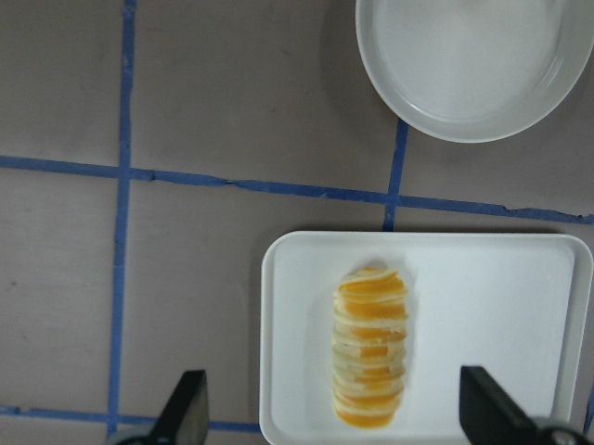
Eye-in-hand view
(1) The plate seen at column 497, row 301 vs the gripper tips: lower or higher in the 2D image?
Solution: Higher
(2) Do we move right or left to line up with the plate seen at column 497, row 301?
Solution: Right
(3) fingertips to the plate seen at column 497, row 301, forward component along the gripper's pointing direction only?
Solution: 243 millimetres
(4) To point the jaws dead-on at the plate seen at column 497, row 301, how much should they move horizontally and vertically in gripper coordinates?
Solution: 174 millimetres to the right / 44 millimetres down
